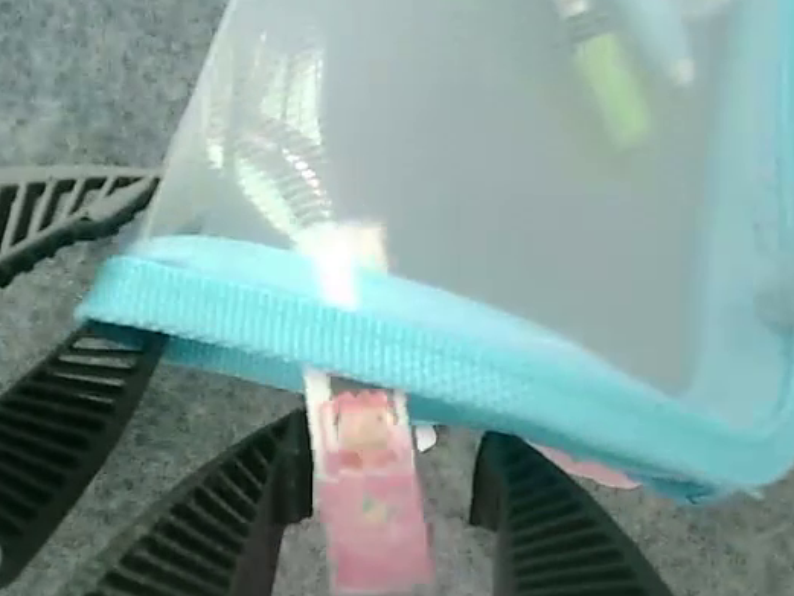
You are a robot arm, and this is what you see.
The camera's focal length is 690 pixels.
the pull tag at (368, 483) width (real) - 1.6 cm
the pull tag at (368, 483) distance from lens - 10.8 cm
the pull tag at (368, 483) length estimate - 3.6 cm
